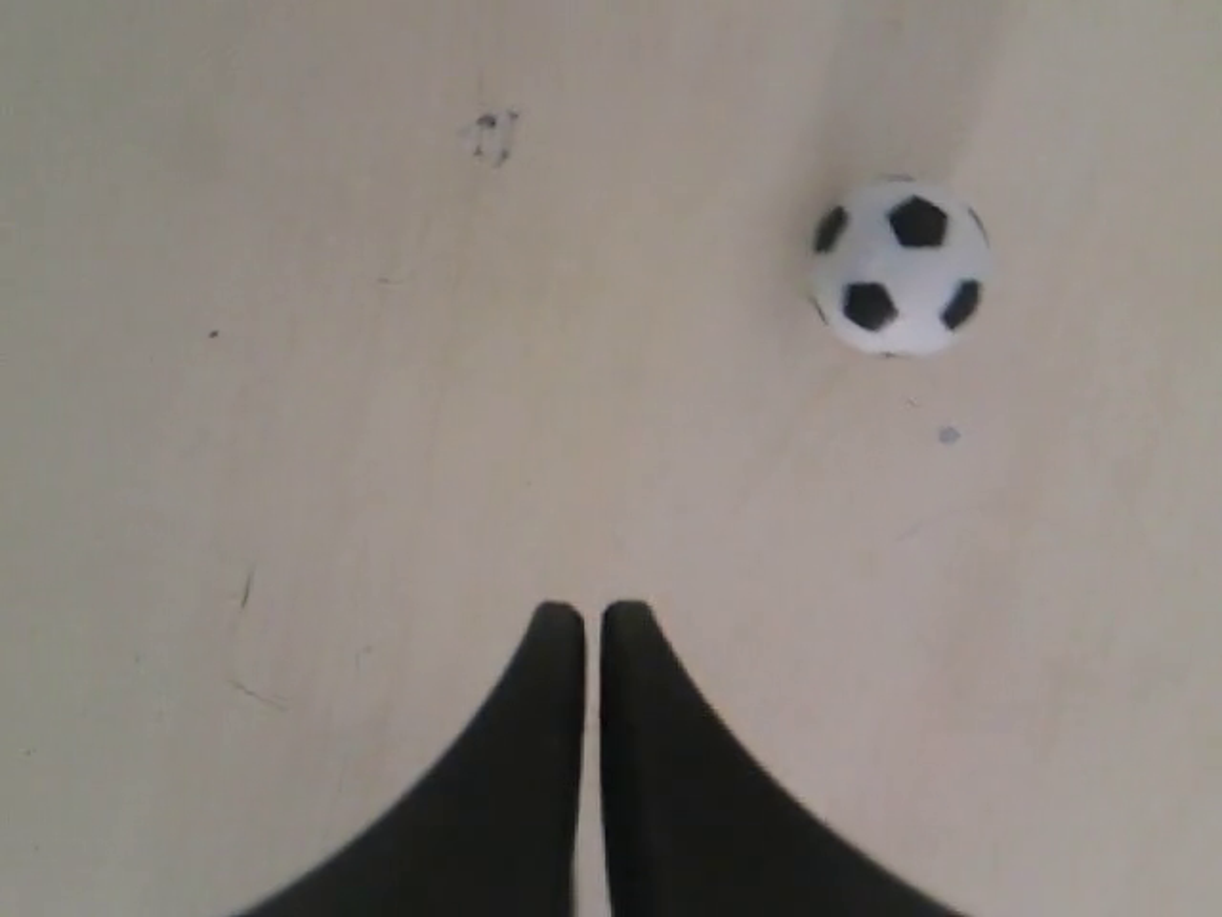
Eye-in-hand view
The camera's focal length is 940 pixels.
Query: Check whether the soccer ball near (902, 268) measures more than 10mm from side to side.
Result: yep
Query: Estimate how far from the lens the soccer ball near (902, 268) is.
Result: approx. 17.8cm
